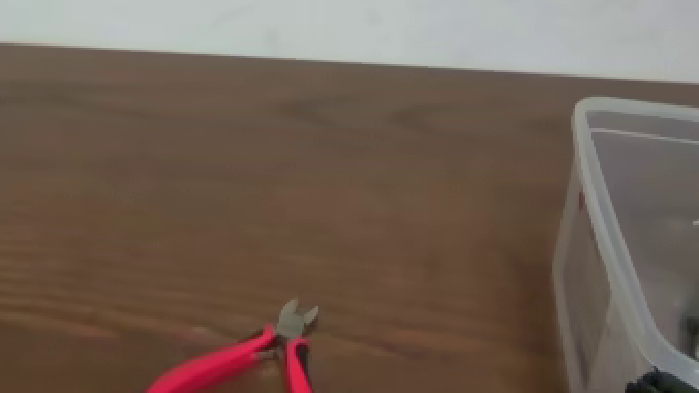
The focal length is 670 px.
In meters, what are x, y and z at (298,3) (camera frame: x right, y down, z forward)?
(-0.045, -0.169, 0.578)

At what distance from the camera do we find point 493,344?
13.28 inches

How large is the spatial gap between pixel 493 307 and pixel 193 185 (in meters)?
0.201

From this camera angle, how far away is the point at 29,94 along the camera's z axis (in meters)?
0.521

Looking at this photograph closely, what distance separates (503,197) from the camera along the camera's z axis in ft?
1.471

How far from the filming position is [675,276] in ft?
1.269

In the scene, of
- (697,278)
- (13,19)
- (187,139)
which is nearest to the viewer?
(697,278)

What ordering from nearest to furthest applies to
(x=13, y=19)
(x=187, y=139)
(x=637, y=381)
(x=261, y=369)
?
(x=637, y=381), (x=261, y=369), (x=187, y=139), (x=13, y=19)

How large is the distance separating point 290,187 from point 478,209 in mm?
121

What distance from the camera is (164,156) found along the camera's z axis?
45.9 cm

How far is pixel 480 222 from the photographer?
42.4 centimetres

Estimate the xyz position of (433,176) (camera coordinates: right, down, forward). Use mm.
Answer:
(56, -14, 461)

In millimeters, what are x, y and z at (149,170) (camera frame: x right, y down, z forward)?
(-134, -18, 442)

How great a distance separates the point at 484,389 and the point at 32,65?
18.45 inches

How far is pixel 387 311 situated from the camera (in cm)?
35.0

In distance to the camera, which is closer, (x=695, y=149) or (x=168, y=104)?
(x=695, y=149)

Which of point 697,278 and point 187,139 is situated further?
point 187,139

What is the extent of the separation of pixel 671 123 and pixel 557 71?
29.6 centimetres

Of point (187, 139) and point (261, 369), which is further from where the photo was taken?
point (187, 139)

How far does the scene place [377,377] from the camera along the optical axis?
0.315 meters

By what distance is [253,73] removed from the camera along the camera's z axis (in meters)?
0.585

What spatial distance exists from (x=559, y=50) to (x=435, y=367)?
382 millimetres

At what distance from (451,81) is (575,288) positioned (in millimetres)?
320
